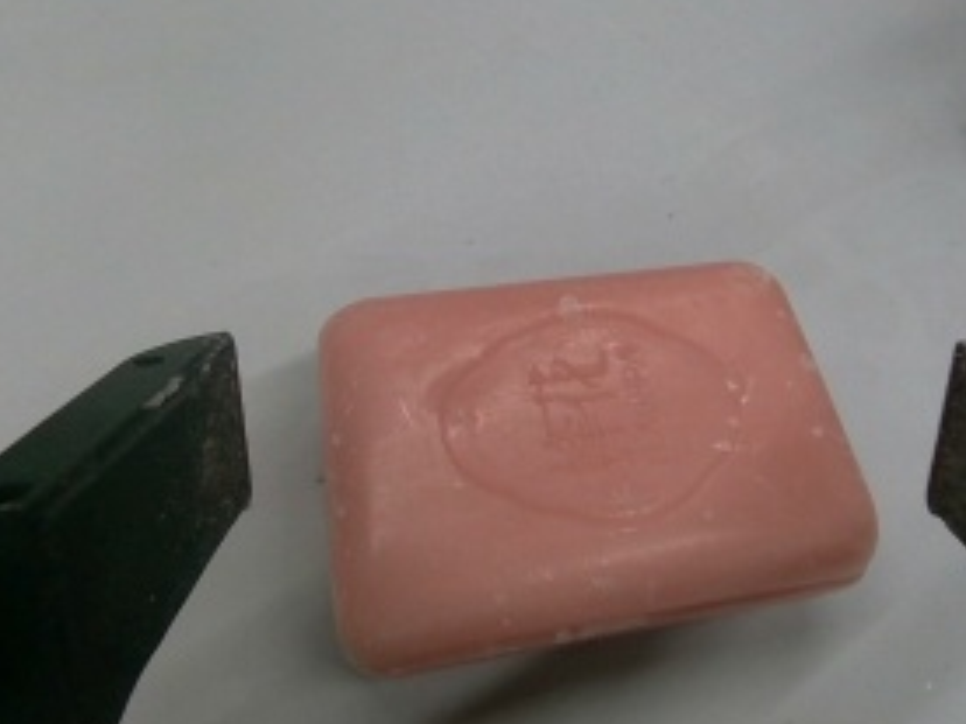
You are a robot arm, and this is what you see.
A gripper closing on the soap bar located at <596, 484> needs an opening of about 2.0 inches.
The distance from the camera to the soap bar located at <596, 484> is 4.0 inches.
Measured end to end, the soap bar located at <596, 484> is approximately 2.9 inches.
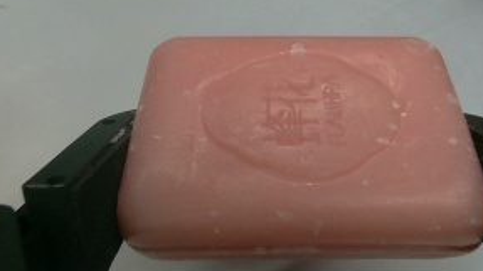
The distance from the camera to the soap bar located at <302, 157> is 2.7 inches.
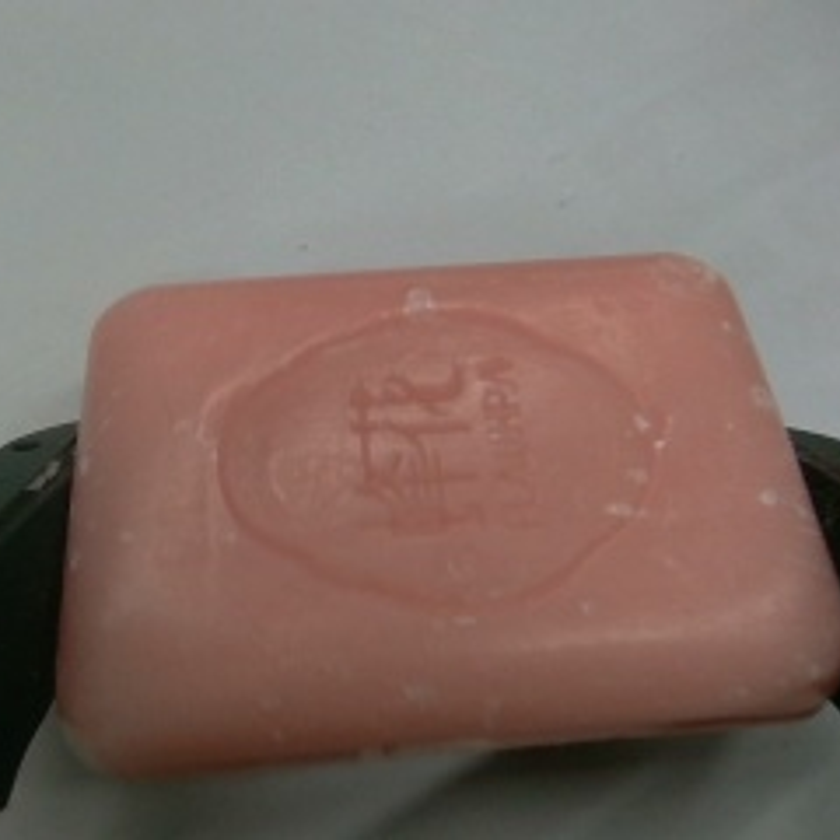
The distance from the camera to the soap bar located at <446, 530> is 2.7 inches.
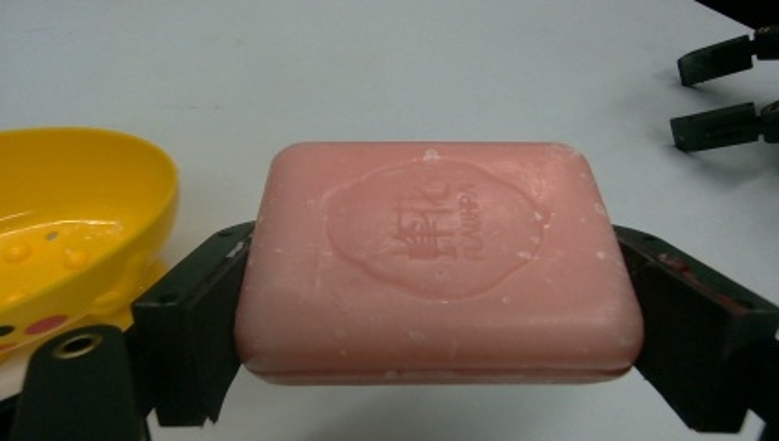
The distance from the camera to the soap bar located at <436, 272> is 2.7 inches.
